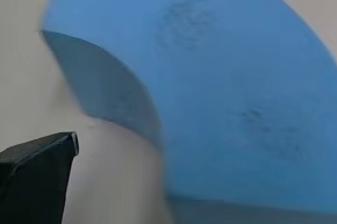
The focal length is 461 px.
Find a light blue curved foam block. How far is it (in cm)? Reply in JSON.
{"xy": [225, 95], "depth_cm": 10.9}
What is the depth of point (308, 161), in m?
0.101
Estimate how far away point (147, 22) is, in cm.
12.2
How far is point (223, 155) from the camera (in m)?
0.102
